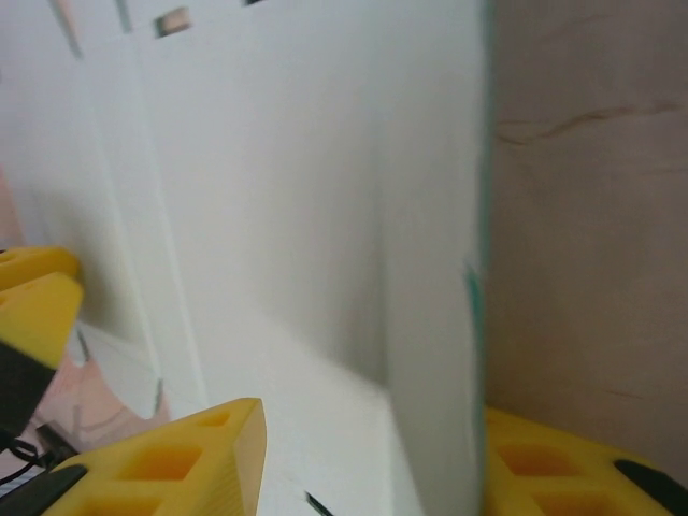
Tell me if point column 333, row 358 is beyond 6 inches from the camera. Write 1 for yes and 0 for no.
0
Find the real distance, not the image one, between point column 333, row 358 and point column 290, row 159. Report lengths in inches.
2.1 inches
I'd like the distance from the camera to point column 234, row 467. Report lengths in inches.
2.8 inches
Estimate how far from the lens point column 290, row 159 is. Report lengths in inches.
4.1 inches
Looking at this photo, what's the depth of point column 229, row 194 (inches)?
4.9 inches
